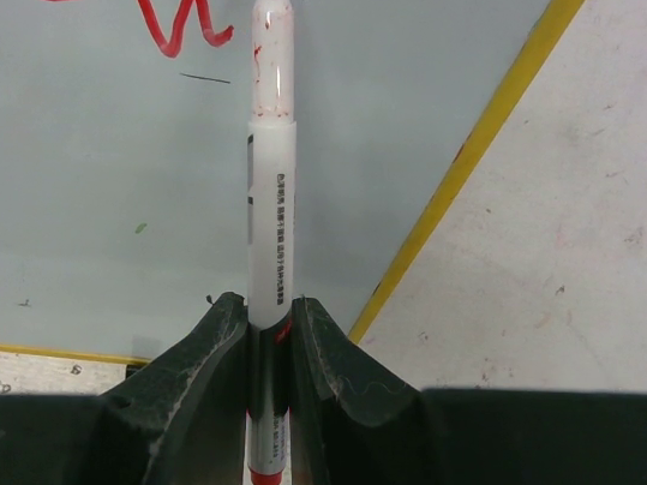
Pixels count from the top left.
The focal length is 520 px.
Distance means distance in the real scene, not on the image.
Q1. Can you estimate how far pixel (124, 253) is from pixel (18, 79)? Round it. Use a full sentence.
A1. The segment joining pixel (18, 79) and pixel (124, 253) has a length of 7 cm.

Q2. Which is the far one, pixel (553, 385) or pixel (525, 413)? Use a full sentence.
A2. Seen from the camera, of pixel (553, 385) and pixel (525, 413) the further one is pixel (553, 385).

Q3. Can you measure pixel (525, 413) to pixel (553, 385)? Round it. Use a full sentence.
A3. The estimated distance from pixel (553, 385) to pixel (525, 413) is 32 cm.

